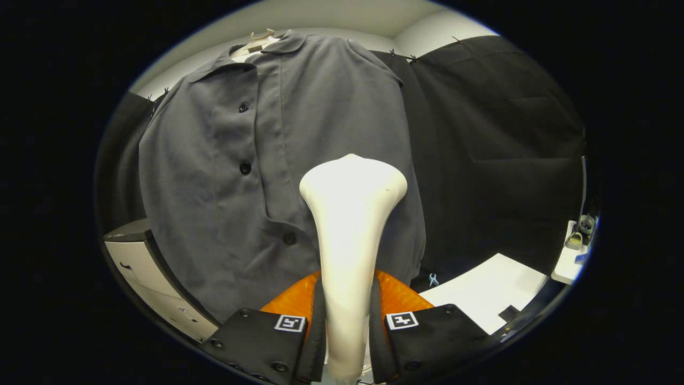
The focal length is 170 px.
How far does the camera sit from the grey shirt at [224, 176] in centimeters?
About 17.4 centimetres

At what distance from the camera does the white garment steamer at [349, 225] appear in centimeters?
About 12.7 centimetres

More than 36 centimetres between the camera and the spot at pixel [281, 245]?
No

